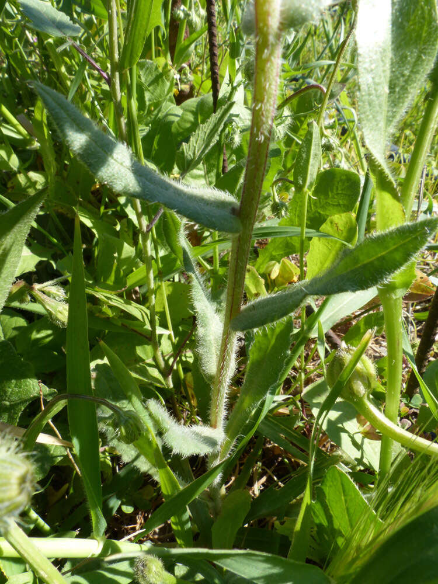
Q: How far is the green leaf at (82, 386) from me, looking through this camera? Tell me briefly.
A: The range from the camera to the green leaf at (82, 386) is 22.0 centimeters.
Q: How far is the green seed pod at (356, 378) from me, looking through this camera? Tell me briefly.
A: The range from the camera to the green seed pod at (356, 378) is 23.4 centimeters.
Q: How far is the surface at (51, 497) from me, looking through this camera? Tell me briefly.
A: The range from the camera to the surface at (51, 497) is 26.1 centimeters.
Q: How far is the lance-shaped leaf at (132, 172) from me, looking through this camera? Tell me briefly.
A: The range from the camera to the lance-shaped leaf at (132, 172) is 18.8 centimeters.
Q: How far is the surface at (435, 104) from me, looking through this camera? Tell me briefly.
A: The range from the camera to the surface at (435, 104) is 21.3 centimeters.
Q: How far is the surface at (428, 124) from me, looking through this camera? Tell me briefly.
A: The range from the camera to the surface at (428, 124) is 21.5 centimeters.
